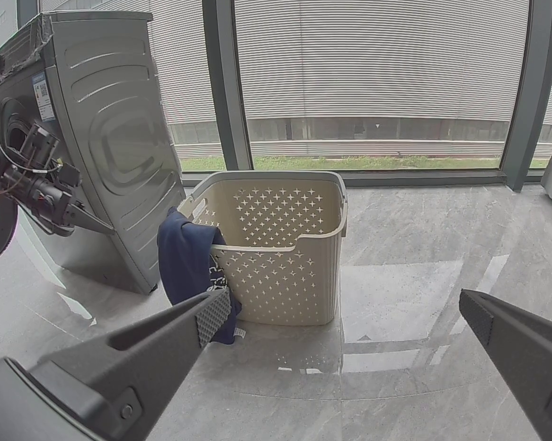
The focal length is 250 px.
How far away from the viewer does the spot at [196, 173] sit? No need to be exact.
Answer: 1.47 m
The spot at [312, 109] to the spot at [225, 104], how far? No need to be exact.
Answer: 0.41 m
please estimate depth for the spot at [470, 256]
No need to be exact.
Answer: 0.71 m
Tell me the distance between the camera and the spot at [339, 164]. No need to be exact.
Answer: 1.23 m
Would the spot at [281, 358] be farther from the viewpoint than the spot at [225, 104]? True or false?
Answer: false
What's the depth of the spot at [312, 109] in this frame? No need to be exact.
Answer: 1.08 m
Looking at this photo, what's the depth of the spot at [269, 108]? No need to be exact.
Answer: 1.12 m
